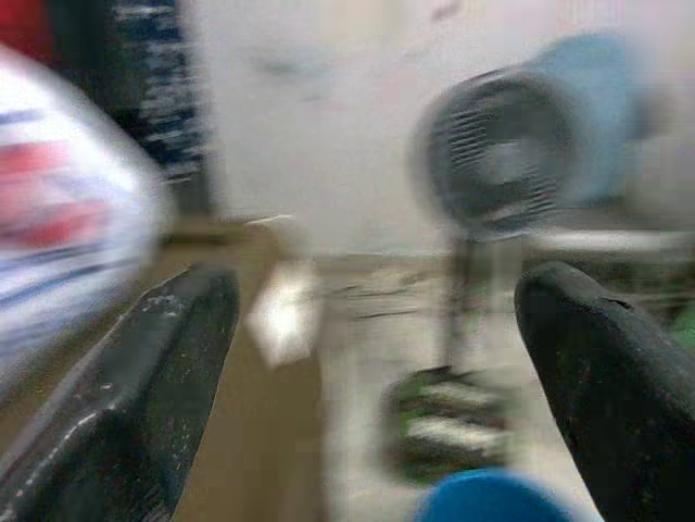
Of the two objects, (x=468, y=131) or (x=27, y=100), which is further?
(x=468, y=131)

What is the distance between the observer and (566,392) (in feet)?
0.264

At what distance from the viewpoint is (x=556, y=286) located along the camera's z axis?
0.278 feet

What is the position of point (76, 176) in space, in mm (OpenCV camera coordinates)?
(-175, -55, 279)

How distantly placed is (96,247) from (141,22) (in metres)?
0.851

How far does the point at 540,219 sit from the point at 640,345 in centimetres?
68.7

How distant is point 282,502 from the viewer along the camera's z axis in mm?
298

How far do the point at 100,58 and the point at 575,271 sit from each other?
3.180ft

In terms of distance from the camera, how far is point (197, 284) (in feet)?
0.259

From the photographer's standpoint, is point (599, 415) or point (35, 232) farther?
point (35, 232)

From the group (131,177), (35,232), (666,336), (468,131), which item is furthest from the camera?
(468,131)

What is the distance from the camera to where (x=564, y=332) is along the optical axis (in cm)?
8.1

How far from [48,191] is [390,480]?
34.39 inches

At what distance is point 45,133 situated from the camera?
0.943 feet

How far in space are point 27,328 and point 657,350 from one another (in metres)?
0.285

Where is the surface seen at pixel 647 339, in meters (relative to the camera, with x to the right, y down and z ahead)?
(0.044, 0.011, 0.065)

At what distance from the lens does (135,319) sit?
68 mm

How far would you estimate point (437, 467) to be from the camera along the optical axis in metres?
0.853

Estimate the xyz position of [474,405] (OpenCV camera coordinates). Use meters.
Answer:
(0.250, 0.291, 0.900)

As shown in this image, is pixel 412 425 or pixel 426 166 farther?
pixel 412 425

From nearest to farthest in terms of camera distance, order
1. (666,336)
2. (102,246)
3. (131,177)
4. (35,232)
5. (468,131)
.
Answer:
(666,336)
(35,232)
(102,246)
(131,177)
(468,131)

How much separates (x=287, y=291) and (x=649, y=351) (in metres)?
0.328

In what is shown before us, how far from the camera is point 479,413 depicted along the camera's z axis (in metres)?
0.885
